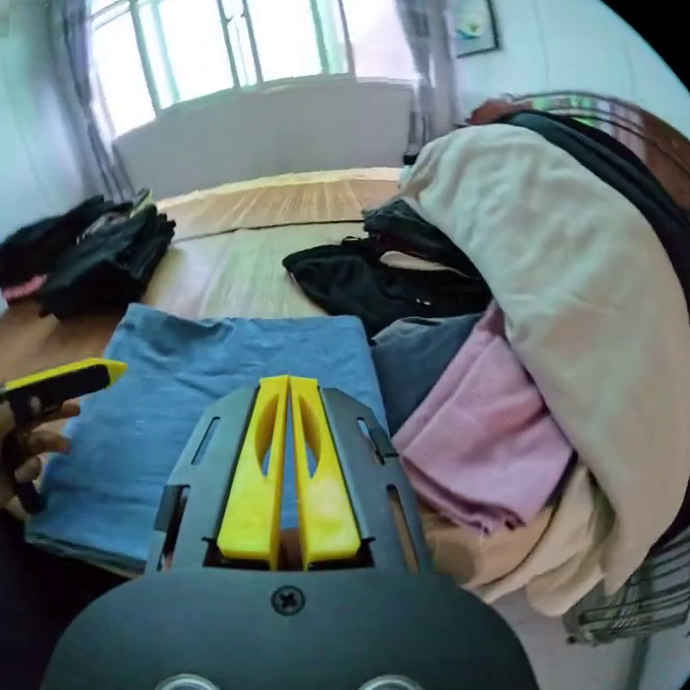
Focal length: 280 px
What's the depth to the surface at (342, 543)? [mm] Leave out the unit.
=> 55
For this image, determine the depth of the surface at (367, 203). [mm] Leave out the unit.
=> 975
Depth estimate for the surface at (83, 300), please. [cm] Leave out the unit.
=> 47.9
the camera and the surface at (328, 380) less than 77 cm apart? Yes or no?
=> yes
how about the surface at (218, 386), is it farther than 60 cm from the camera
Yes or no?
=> no
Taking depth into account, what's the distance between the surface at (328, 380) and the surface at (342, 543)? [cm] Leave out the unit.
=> 25.7
